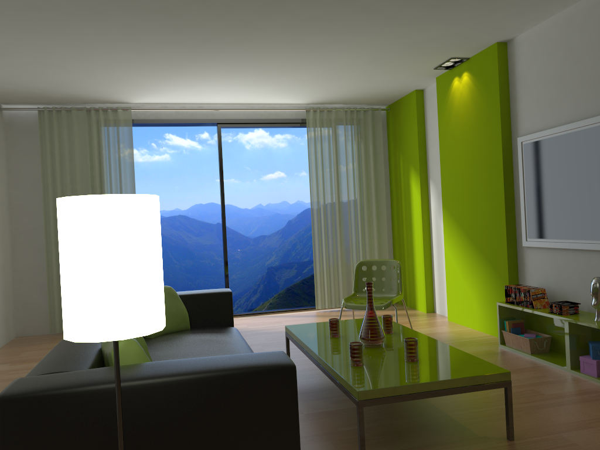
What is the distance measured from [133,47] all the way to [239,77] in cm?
125

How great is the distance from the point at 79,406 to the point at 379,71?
4.42 meters

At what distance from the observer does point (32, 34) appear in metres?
3.85

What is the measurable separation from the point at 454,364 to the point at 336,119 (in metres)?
4.45

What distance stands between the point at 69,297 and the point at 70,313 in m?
0.04

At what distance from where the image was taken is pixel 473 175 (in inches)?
198

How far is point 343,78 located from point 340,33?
4.33ft

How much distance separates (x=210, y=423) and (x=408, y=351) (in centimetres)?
137

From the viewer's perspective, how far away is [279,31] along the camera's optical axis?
4.05 m

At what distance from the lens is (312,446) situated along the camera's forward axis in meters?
2.64

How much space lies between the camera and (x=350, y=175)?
6723mm

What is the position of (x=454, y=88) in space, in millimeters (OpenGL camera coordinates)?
(1569, 1385, -5259)

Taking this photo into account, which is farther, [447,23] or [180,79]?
[180,79]

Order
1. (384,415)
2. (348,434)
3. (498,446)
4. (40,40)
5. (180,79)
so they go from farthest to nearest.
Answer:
(180,79), (40,40), (384,415), (348,434), (498,446)

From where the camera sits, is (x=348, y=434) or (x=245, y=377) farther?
(x=348, y=434)

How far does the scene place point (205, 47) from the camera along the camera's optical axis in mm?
4313

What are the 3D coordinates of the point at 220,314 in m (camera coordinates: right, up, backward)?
(-0.63, -0.72, -4.14)

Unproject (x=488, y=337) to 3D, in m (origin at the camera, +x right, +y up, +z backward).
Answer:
(1.74, -1.03, -4.78)

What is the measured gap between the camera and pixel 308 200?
12.7 metres

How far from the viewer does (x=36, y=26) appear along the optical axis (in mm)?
3702

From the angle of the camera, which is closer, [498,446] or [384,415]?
[498,446]

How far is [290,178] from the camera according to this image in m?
12.8

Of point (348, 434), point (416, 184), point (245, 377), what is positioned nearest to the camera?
point (245, 377)
